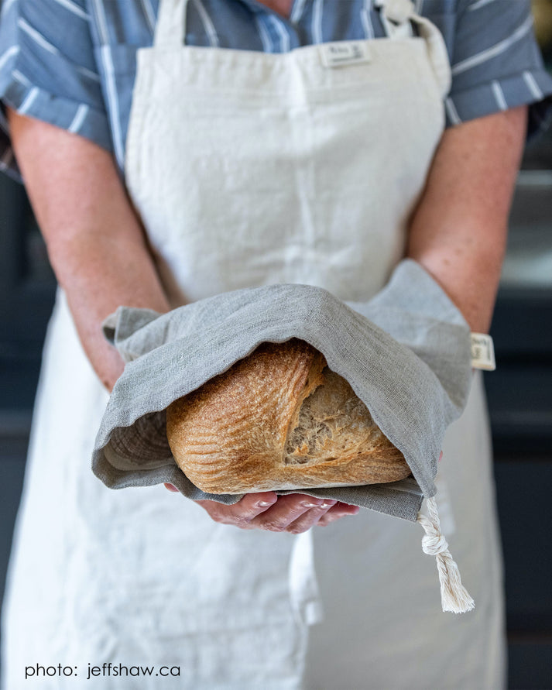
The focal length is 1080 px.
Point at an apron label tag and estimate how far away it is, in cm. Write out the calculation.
Location: (344, 53)
Edge pixels: (321, 55), (368, 52)
Apparent span = sqrt((368 - 321)**2 + (55 - 52)**2) = 47 px
Actual span ~ 4.2 cm
Distance = focal length * actual span / apparent span = 1080 * 4.2 / 47 = 96.5 cm
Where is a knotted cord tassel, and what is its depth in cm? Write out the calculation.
Location: (444, 563)
Edge pixels: (426, 499), (461, 612)
Apparent span = sqrt((461 - 426)**2 + (612 - 499)**2) = 118 px
Actual span ~ 7.9 cm
Distance = focal length * actual span / apparent span = 1080 * 7.9 / 118 = 72.3 cm
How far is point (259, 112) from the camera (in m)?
0.95
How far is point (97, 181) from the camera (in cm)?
92.6
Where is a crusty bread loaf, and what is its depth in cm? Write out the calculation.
Location: (278, 427)
Edge pixels: (166, 420), (401, 454)
Apparent span = sqrt((401 - 166)**2 + (454 - 420)**2) = 237 px
Actual span ~ 15.2 cm
Distance = focal length * actual span / apparent span = 1080 * 15.2 / 237 = 69.3 cm
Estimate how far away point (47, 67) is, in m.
0.93
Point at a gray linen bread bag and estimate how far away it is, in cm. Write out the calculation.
Location: (352, 343)
Edge pixels: (123, 374), (467, 396)
Apparent span = sqrt((467 - 123)**2 + (396 - 374)**2) = 345 px
Actual span ~ 22.7 cm
Distance = focal length * actual span / apparent span = 1080 * 22.7 / 345 = 71.1 cm
